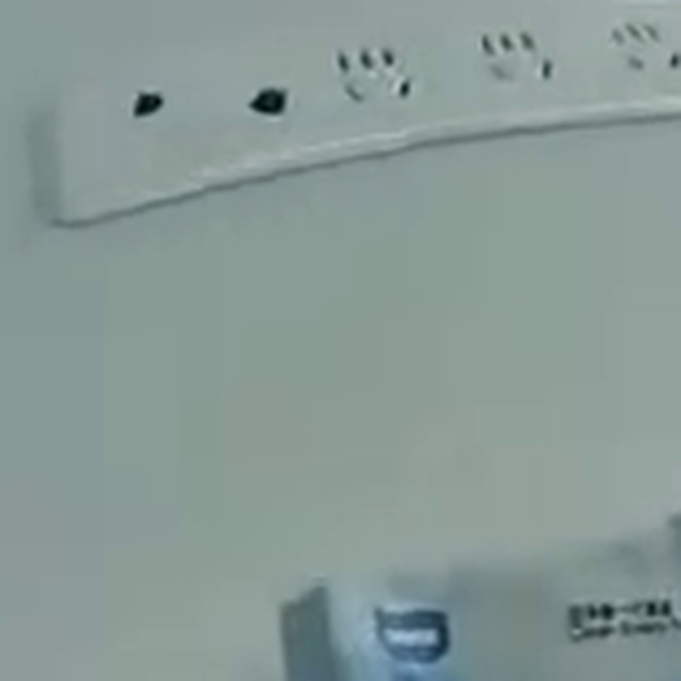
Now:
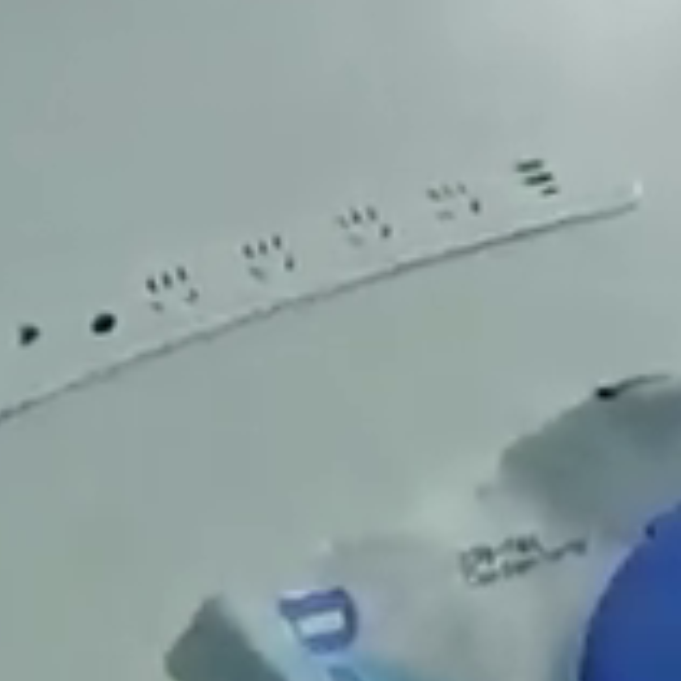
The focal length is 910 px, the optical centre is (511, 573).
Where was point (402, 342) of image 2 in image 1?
out of view
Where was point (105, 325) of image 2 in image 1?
[271, 104]
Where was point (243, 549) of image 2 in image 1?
[501, 489]
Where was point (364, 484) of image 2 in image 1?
[676, 413]
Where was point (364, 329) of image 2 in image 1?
[652, 186]
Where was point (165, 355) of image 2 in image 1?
[360, 168]
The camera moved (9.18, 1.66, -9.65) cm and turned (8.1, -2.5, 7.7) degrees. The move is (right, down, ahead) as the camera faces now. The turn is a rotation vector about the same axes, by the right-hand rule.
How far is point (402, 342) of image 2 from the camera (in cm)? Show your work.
Same point in image 1: out of view, so can't triangulate
Depth: about 33.1 cm
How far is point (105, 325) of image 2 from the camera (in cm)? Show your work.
Same point in image 1: (271, 104)
Lens distortion: too large to triangulate
Depth: about 32.8 cm
